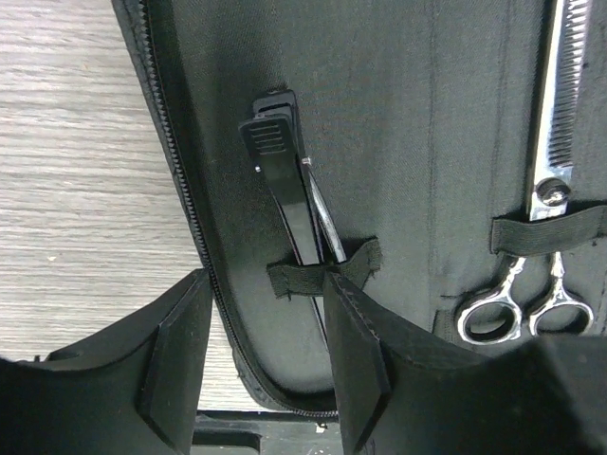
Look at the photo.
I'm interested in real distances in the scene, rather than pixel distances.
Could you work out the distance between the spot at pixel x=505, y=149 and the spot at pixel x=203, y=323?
Around 115 mm
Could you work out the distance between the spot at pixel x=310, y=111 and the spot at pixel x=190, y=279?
Around 65 mm
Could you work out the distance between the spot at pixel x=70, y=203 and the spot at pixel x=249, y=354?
Around 97 mm
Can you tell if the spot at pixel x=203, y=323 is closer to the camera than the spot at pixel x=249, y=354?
Yes
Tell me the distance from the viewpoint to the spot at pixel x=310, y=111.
Around 129 mm
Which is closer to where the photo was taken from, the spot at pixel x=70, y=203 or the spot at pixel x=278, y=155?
The spot at pixel x=278, y=155
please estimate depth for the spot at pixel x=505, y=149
Around 142 mm
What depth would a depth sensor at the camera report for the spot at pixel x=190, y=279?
Around 126 mm
